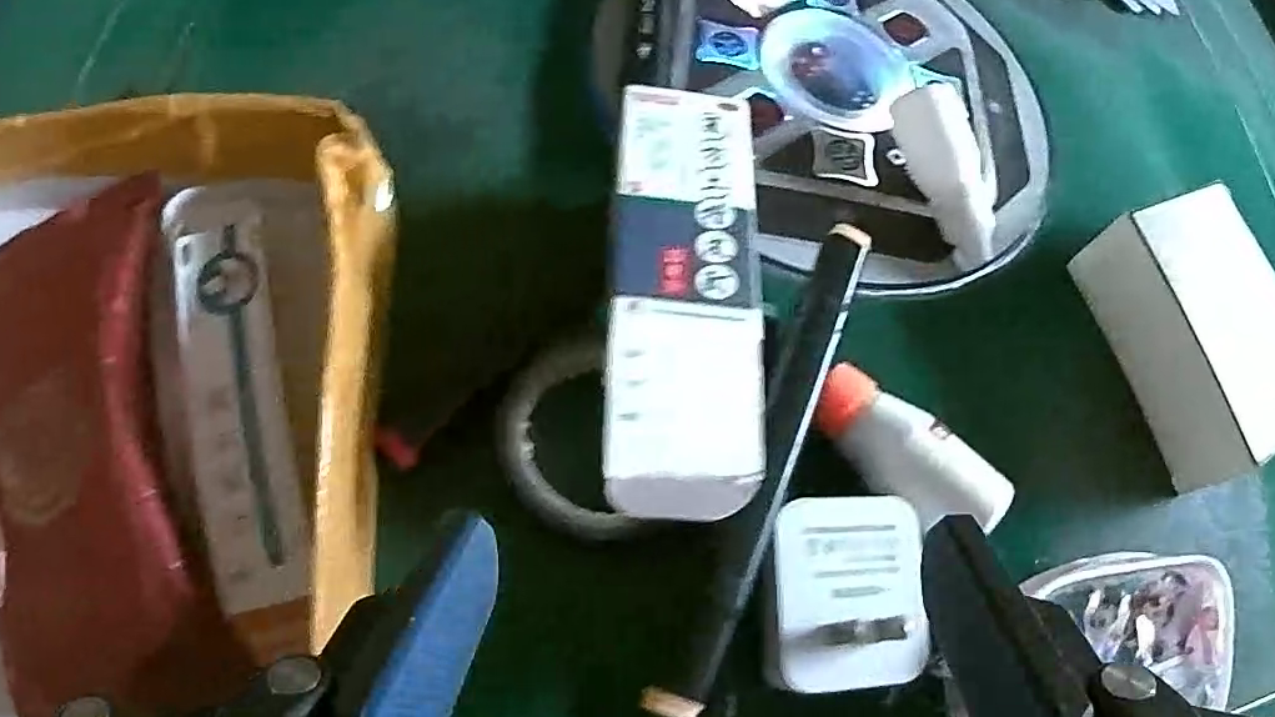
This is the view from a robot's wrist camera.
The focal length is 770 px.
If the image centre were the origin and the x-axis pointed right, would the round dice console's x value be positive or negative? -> Positive
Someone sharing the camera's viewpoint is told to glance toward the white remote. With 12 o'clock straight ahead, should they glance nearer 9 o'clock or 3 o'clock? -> 9 o'clock
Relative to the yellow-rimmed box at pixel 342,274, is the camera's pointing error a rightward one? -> Yes
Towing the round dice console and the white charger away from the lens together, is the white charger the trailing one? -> Yes
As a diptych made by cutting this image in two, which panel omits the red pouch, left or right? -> Right
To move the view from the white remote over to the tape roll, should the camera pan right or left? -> Right
